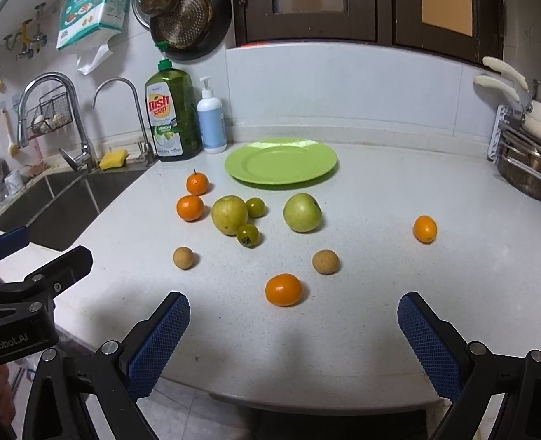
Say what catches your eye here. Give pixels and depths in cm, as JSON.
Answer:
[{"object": "plate", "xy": [281, 161], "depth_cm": 51.1}, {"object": "desk", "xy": [372, 330], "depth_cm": 20.9}]

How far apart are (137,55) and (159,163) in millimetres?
344

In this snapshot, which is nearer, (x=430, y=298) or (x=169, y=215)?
(x=430, y=298)

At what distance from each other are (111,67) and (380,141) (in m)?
0.823

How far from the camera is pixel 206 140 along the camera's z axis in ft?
1.882

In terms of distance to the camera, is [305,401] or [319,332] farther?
[319,332]

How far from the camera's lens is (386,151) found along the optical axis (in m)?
0.543

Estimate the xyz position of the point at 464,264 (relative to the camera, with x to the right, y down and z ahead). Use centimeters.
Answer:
(24.6, 5.8, 25.0)

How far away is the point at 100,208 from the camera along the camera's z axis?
74.3 centimetres

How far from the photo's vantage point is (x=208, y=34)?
1.515ft

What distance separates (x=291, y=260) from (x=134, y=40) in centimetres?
72.6

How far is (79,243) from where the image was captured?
0.353 metres

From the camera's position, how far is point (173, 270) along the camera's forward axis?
29.6cm

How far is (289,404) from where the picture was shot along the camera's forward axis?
163 mm

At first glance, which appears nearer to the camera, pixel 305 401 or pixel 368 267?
pixel 305 401

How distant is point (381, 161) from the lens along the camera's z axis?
0.497 metres

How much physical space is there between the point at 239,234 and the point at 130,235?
0.626ft

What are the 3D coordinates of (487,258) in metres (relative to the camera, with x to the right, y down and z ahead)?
(0.293, 0.054, 0.249)
